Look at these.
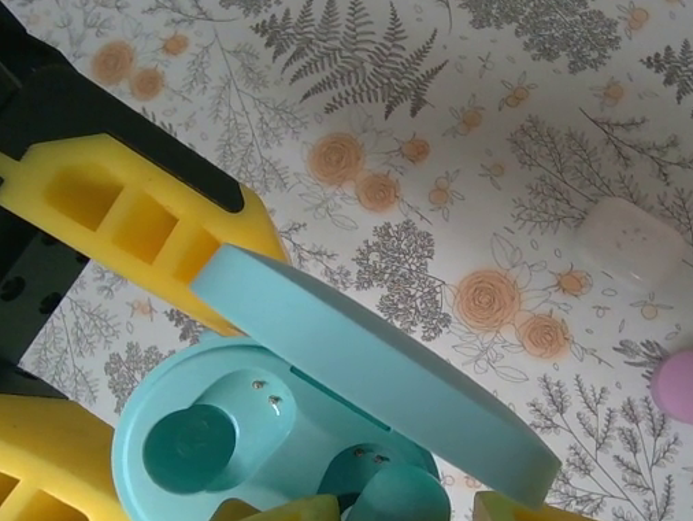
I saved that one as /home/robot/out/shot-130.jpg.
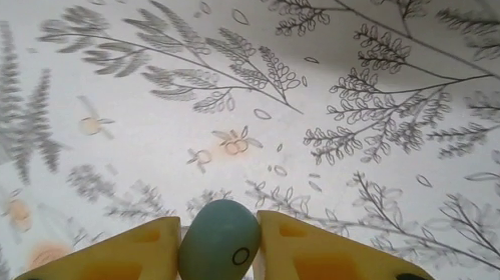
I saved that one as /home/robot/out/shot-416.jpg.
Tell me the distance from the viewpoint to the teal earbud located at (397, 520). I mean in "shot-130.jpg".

3.3 in

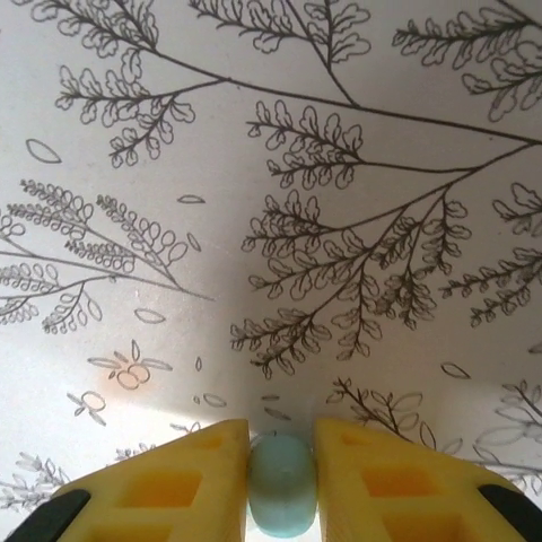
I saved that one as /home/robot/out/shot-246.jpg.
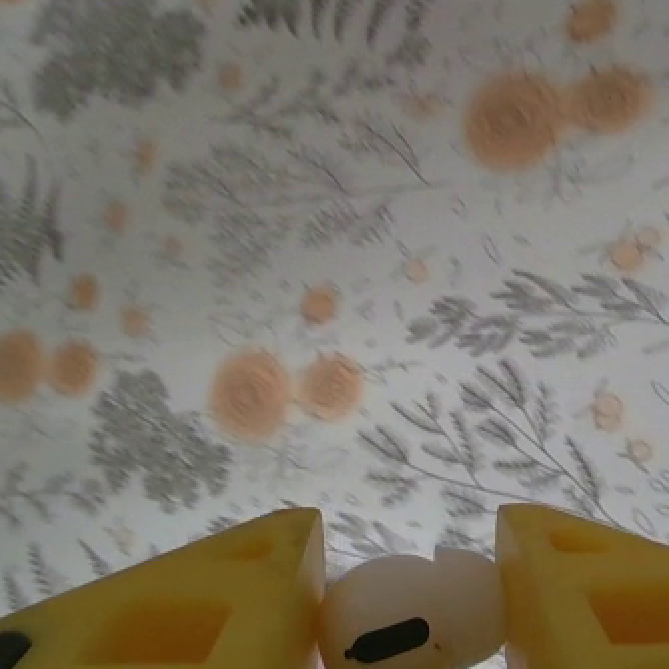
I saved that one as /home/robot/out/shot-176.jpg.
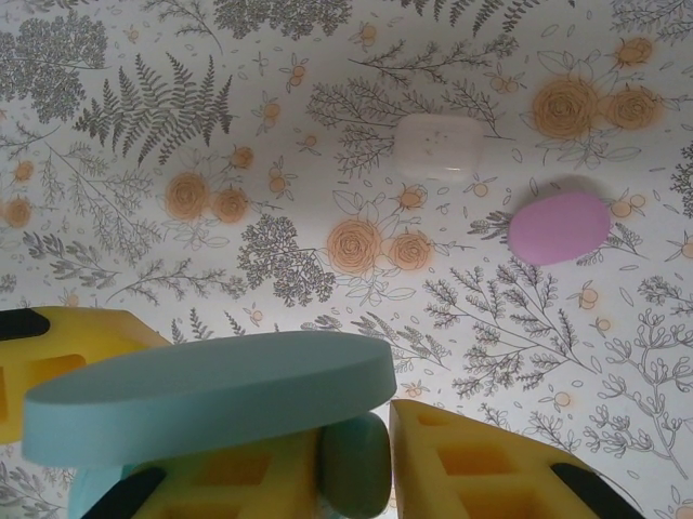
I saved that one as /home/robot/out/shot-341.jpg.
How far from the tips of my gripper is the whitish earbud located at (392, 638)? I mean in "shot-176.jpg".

0.5 in

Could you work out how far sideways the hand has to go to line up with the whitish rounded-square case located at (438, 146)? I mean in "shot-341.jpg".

2.4 in to the right

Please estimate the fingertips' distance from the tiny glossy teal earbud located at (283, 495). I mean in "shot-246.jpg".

0.5 in

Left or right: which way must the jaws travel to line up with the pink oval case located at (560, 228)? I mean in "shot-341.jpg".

Right

